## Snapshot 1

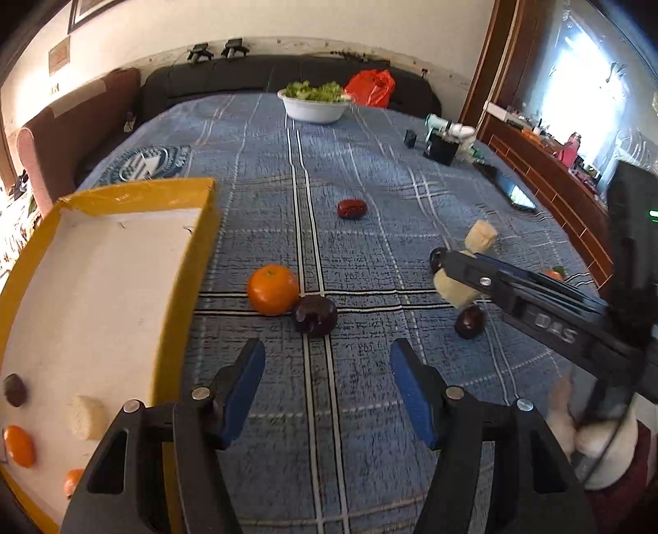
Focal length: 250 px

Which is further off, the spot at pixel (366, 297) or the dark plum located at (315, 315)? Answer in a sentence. Out of the spot at pixel (366, 297) and the dark plum located at (315, 315), the one further from the camera is the spot at pixel (366, 297).
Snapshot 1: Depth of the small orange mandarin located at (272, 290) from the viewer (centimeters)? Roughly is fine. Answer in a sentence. The picture puts the small orange mandarin located at (272, 290) at a depth of 16 centimeters.
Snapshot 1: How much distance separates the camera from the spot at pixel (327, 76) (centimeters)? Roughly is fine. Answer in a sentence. The picture puts the spot at pixel (327, 76) at a depth of 108 centimeters.
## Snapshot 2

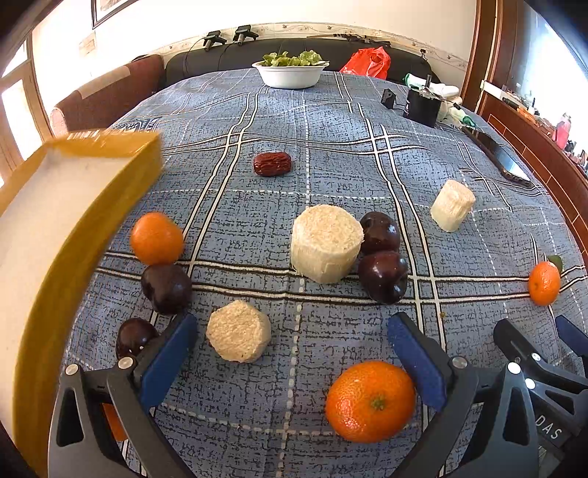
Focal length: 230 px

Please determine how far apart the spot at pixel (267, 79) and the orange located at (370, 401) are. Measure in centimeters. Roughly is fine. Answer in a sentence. The straight-line distance between the spot at pixel (267, 79) and the orange located at (370, 401) is 48 centimeters.
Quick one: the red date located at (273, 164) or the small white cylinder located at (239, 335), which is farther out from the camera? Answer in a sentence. Out of the small white cylinder located at (239, 335) and the red date located at (273, 164), the one further from the camera is the red date.
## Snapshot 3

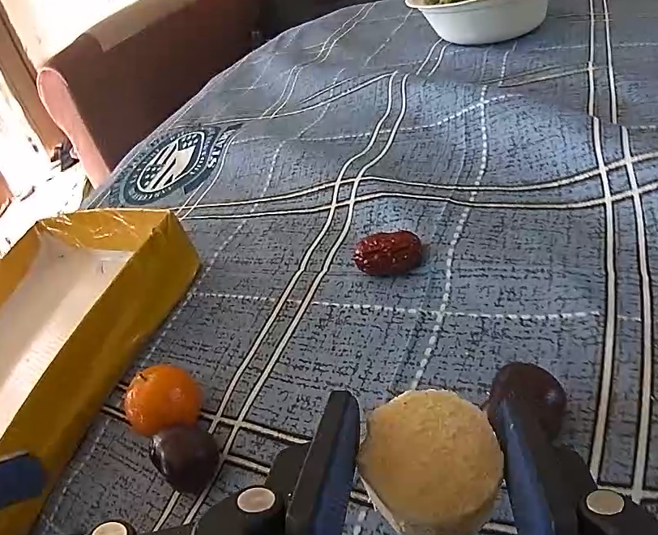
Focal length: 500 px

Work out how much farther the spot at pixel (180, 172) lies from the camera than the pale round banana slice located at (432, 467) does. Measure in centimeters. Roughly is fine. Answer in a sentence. The spot at pixel (180, 172) is more remote from the camera than the pale round banana slice located at (432, 467) by 34 centimeters.
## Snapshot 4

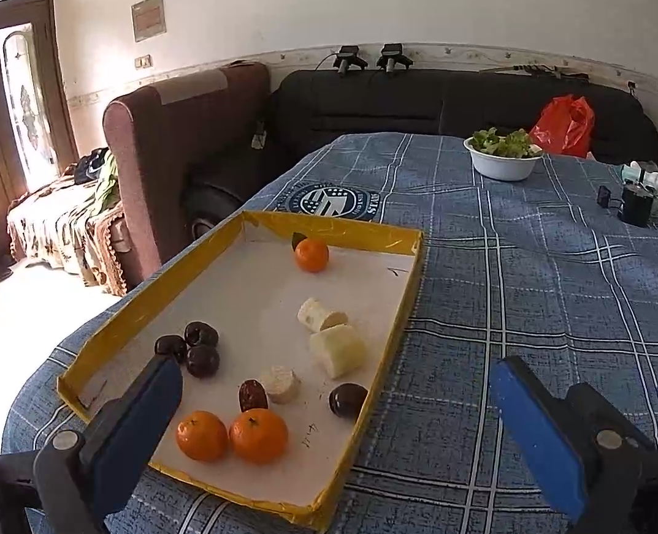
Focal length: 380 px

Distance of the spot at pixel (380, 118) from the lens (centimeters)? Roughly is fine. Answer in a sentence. The spot at pixel (380, 118) appears at a camera distance of 157 centimeters.
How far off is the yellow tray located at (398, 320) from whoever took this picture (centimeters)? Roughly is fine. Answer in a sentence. The distance between the camera and the yellow tray located at (398, 320) comes out to 29 centimeters.
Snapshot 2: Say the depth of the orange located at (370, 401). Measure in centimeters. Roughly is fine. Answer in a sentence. The orange located at (370, 401) is at a depth of 7 centimeters.
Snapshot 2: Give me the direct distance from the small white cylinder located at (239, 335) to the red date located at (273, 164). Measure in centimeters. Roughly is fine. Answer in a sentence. The distance separating the small white cylinder located at (239, 335) and the red date located at (273, 164) is roughly 13 centimeters.
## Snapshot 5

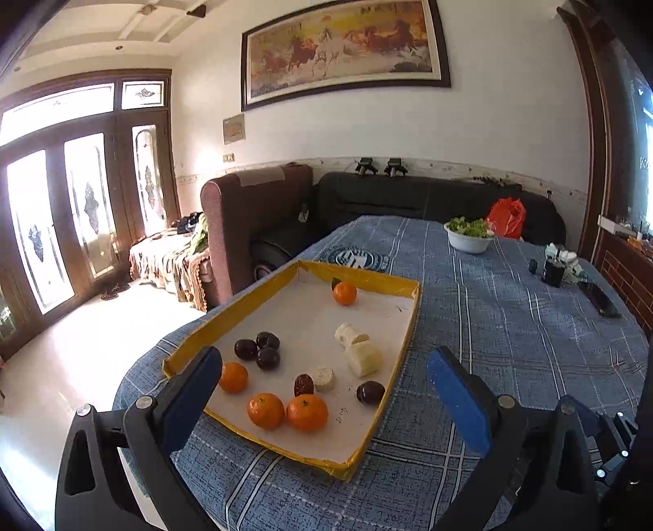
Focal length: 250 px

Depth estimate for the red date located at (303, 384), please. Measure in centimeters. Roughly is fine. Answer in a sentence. The z-distance from the camera to the red date located at (303, 384) is 23 centimeters.
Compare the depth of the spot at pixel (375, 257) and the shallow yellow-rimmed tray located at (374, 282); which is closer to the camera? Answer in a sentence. Of the spot at pixel (375, 257) and the shallow yellow-rimmed tray located at (374, 282), the camera is closer to the shallow yellow-rimmed tray located at (374, 282).
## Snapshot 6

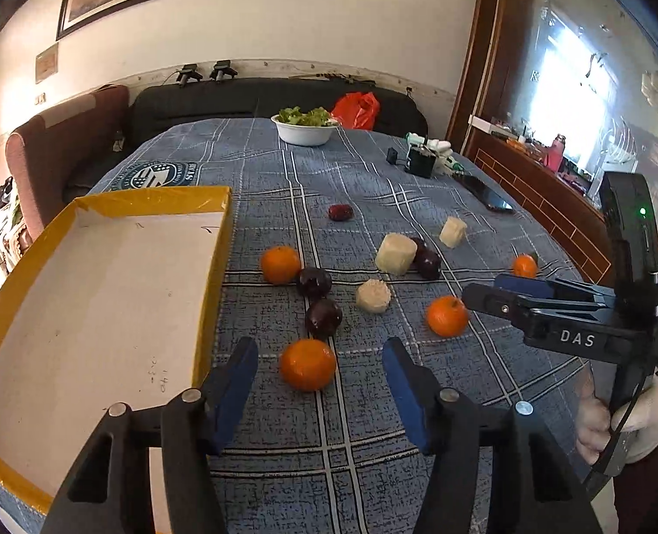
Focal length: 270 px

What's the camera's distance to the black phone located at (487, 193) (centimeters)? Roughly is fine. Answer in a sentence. In camera coordinates, the black phone located at (487, 193) has a depth of 49 centimeters.
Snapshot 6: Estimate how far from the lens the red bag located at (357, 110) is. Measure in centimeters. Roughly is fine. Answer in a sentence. The range from the camera to the red bag located at (357, 110) is 102 centimeters.
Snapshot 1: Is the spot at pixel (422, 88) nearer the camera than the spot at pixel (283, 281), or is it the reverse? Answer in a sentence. Depth-wise, of the spot at pixel (422, 88) and the spot at pixel (283, 281), the nearer is the spot at pixel (283, 281).
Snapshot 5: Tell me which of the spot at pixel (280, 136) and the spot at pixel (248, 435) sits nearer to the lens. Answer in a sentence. Between the spot at pixel (280, 136) and the spot at pixel (248, 435), the lens is nearest to the spot at pixel (248, 435).
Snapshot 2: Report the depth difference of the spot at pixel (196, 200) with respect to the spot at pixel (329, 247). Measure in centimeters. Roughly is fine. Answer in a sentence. The distance from the camera to the spot at pixel (196, 200) exceeds that to the spot at pixel (329, 247) by 6 centimeters.
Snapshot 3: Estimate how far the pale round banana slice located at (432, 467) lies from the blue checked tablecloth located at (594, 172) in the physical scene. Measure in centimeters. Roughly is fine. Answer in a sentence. The Euclidean distance from the blue checked tablecloth located at (594, 172) to the pale round banana slice located at (432, 467) measures 18 centimeters.
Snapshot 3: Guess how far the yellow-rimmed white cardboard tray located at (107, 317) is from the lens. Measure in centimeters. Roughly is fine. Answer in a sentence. The distance between the camera and the yellow-rimmed white cardboard tray located at (107, 317) comes out to 25 centimeters.
